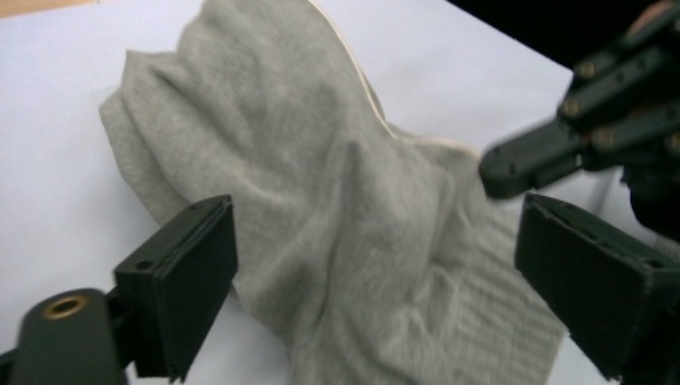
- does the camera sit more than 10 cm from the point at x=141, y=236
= Yes.
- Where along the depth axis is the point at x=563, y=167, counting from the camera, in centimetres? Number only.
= 14.3
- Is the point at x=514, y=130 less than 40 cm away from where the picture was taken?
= Yes.
